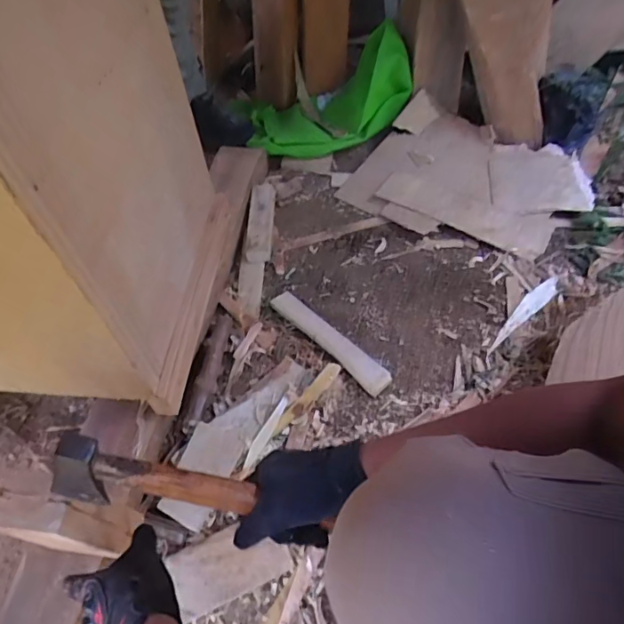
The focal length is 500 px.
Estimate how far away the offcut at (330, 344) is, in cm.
93.5
